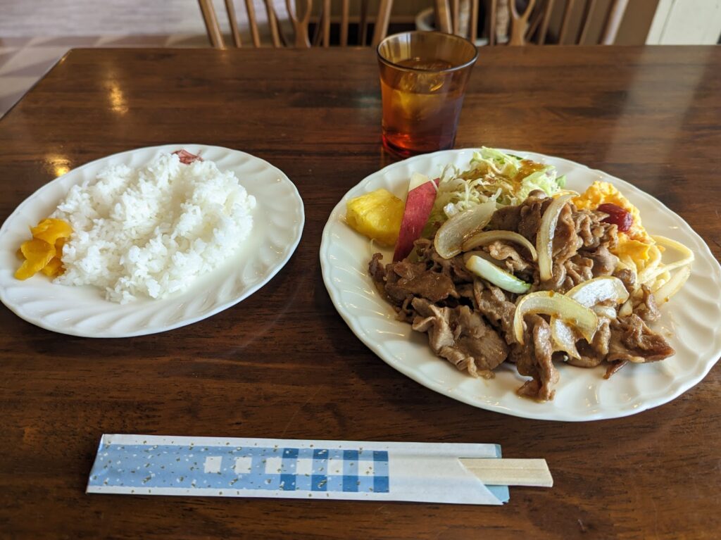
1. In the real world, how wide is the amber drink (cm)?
6.3 centimetres.
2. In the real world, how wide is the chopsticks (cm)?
1.2 centimetres.
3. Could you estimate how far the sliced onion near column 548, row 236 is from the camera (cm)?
34.9 centimetres.
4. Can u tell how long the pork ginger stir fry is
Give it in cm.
16.2 centimetres.
